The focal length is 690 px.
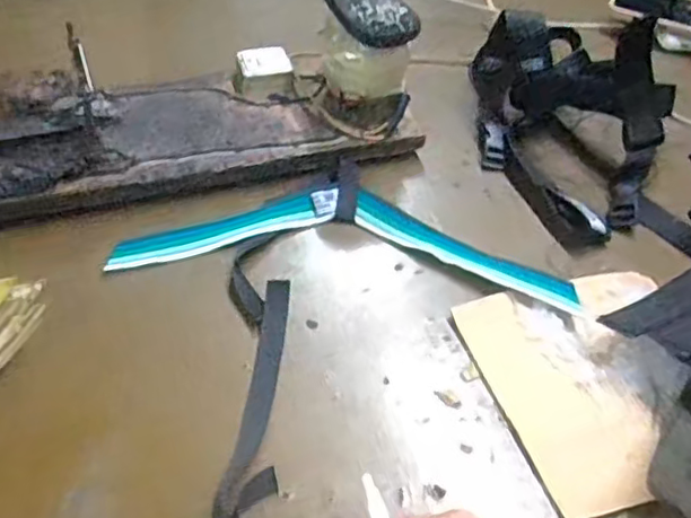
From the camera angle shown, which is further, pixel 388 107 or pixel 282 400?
pixel 388 107

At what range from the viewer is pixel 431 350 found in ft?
1.526

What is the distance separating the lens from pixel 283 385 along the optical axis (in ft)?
1.443

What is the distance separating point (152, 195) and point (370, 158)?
18.5 centimetres

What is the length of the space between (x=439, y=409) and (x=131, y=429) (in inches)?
7.48

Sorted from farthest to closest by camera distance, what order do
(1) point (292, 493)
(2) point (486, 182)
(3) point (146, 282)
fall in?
(2) point (486, 182), (3) point (146, 282), (1) point (292, 493)

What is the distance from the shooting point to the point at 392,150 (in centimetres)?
59.6

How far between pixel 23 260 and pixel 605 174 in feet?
1.568

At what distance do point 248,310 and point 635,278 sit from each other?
11.13 inches

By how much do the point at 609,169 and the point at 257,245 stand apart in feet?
1.010

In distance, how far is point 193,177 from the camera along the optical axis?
1.791 feet

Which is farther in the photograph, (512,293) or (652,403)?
(512,293)

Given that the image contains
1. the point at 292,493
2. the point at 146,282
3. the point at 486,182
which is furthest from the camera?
the point at 486,182

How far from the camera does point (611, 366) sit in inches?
18.07

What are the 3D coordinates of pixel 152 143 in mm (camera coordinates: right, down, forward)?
(-161, -96, 560)

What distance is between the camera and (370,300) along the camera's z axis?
0.494 metres

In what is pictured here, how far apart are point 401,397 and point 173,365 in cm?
14.9

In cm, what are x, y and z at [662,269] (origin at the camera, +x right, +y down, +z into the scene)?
(23.5, 0.7, 53.7)

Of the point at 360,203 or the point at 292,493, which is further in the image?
the point at 360,203

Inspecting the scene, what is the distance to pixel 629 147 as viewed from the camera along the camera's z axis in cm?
58.1

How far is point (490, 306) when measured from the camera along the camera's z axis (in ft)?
1.604

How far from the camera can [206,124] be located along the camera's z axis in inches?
23.15

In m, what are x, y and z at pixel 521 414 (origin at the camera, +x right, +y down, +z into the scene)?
(0.107, 0.096, 0.435)
